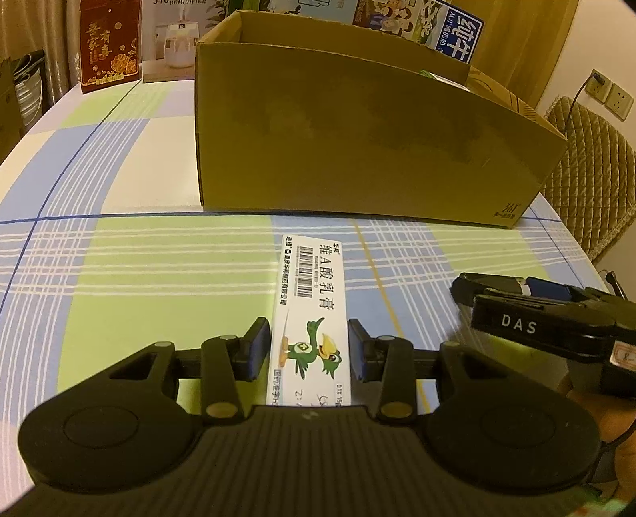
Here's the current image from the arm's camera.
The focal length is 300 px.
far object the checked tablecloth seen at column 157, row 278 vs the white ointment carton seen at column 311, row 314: the checked tablecloth
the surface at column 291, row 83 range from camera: 15 centimeters
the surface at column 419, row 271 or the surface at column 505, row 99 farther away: the surface at column 505, row 99
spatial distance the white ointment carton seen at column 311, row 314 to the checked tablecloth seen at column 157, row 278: 10 centimeters
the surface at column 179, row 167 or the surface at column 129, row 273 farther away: the surface at column 179, row 167
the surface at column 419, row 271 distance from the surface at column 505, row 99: 26 centimeters
